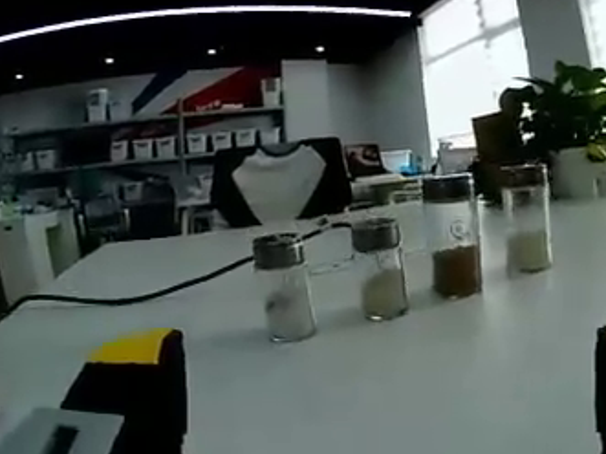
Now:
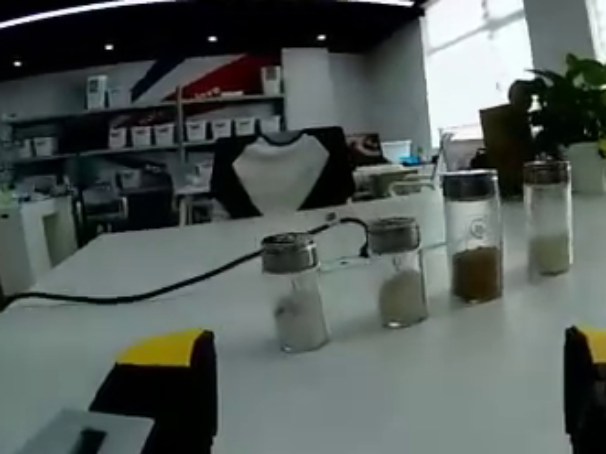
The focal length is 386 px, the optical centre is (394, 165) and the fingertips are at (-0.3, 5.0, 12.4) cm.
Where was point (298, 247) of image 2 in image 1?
[286, 245]
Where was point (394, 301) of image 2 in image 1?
[376, 296]
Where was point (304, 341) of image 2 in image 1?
[293, 332]
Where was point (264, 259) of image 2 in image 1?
[256, 258]
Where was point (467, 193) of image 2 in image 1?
[446, 195]
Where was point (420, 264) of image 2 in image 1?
[400, 261]
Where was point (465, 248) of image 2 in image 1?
[446, 247]
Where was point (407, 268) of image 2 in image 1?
[388, 265]
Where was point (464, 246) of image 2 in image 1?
[444, 245]
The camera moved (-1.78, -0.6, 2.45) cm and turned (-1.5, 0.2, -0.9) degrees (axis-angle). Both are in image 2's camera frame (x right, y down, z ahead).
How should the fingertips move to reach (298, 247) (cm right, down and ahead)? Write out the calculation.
Match in image 1: (286, 245)
Lens distortion: too large to triangulate
Estimated depth ≈ 27.2 cm
Right of the camera ≈ -7.0 cm
Down from the camera ≈ 6.0 cm
From the fingertips = (right, down, depth) - fingertips = (-7.0, 6.0, 27.2) - (-0.3, 5.0, 12.4) = (-6.7, 1.0, 14.8) cm
Is that point where the fingertips would close? no
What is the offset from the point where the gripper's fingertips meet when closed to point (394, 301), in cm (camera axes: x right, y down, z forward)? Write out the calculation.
Match in image 1: (376, 296)
Lens distortion: small
Corrected for the turn = (376, 296) rotated by (1.5, -0.2, 0.9) degrees = (373, 285)
Disparity in x = 373 - 394 = -21 px
Pixels from centre = 373 - 394 = -21 px
Depth = (focal length * move right - pixels from centre * move ahead) / disparity = (386 * (-1.78) - (-21) * 2.45) / (-21) = (-687.08 - (-51.45)) / (-21) = -635.63 / (-21) = 30.3 cm
Right of the camera ≈ 0.0 cm
Down from the camera ≈ 11.1 cm
From the fingertips = (right, down, depth) - fingertips = (0.0, 11.1, 30.3) - (-0.3, 5.0, 12.4) = (0.3, 6.1, 17.9) cm
Is that point where the fingertips would close? no
